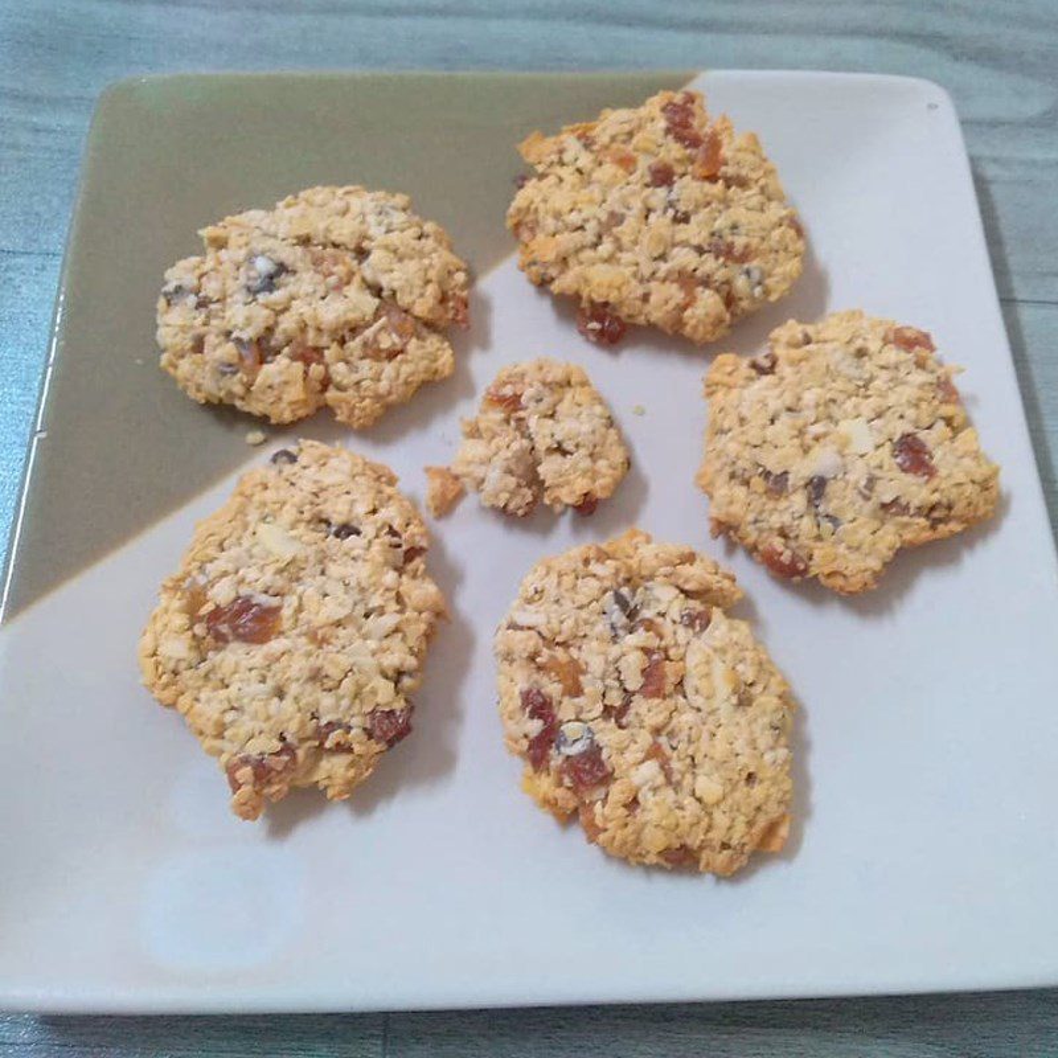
Operator: Let's figure out how wide the broken cookie piece @ (541, 442) is. (in centimetres) Format: JSON
Robot: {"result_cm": 3.5}
Operator: Measure the straight-line distance from the broken cookie piece @ (541, 442) to the dried fruit chunk @ (244, 620). (in centimetres) Format: JSON
Robot: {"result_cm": 7.4}
